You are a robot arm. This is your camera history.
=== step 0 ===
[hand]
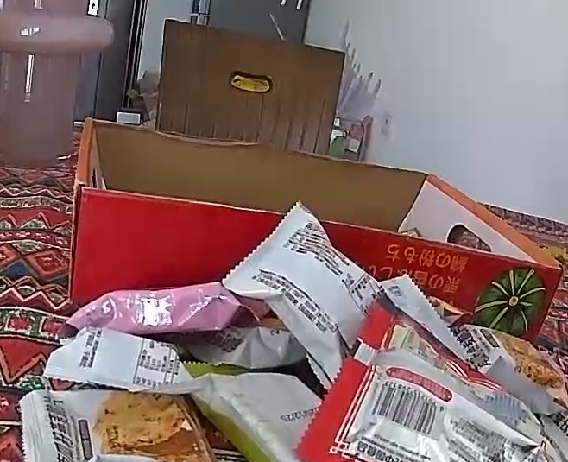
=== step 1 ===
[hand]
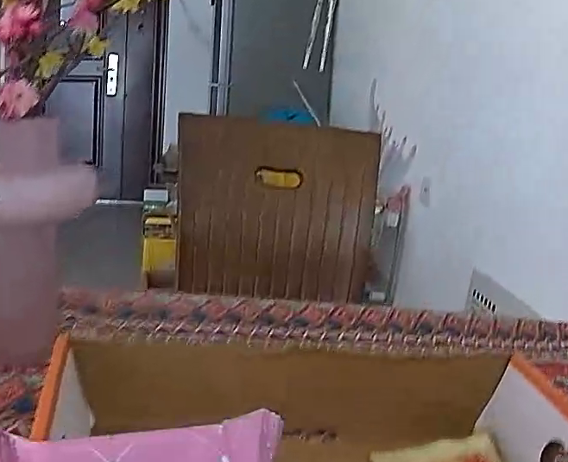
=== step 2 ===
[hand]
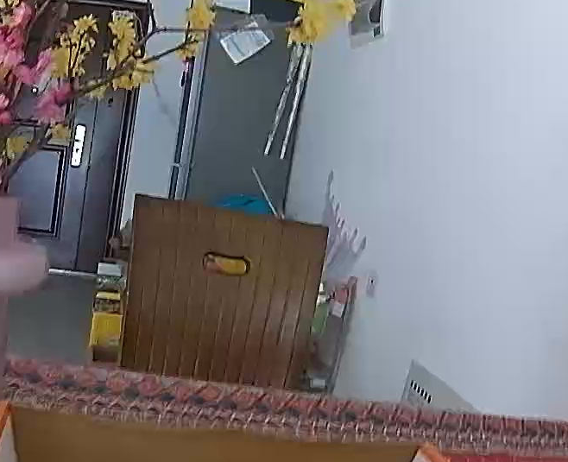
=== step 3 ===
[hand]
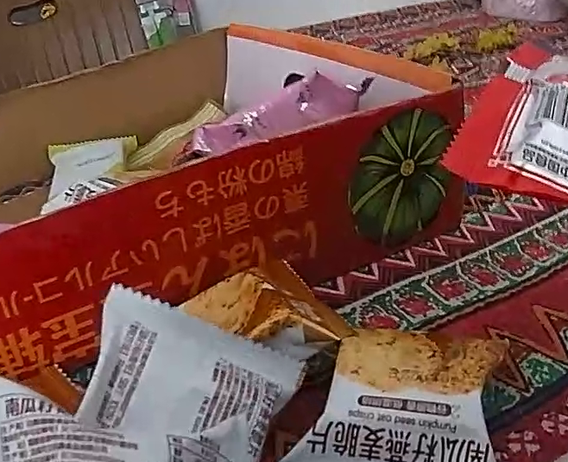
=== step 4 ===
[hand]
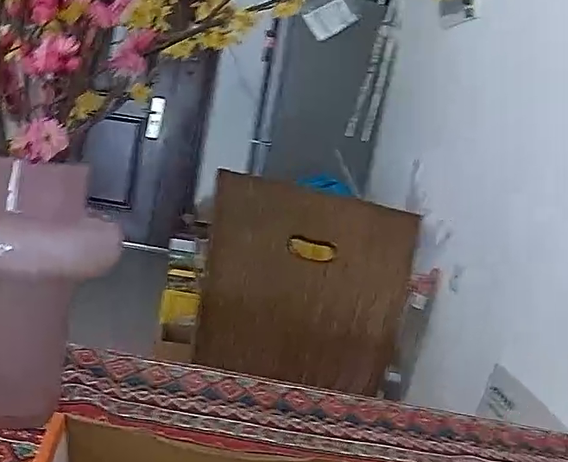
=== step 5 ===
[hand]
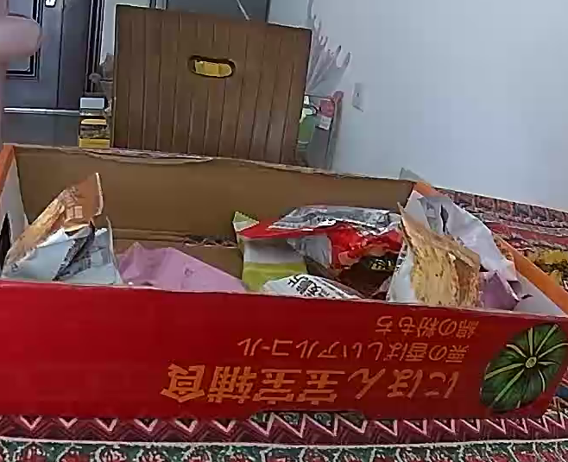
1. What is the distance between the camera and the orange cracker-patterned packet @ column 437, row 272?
about 30.8cm
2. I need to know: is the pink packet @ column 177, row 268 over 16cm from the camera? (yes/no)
yes
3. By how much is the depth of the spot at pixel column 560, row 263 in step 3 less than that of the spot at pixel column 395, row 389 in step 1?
17.4cm
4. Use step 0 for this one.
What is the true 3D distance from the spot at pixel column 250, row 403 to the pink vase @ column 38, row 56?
about 46.7cm
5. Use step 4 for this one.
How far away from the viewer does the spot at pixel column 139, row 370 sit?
about 60.0cm
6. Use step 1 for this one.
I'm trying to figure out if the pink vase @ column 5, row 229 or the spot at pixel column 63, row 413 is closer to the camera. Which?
the spot at pixel column 63, row 413
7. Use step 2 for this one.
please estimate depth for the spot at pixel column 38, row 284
about 51.5cm
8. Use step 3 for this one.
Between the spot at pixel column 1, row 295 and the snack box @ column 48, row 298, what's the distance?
about 1.6cm
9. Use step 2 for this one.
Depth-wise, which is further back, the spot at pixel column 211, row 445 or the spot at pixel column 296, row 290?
the spot at pixel column 296, row 290
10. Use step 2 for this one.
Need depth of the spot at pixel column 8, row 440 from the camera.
about 37.6cm
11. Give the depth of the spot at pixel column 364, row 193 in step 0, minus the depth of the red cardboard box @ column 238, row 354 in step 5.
33.6cm
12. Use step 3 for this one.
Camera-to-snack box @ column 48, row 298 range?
about 20.3cm
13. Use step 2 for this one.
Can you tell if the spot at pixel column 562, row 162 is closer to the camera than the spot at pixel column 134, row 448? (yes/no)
no
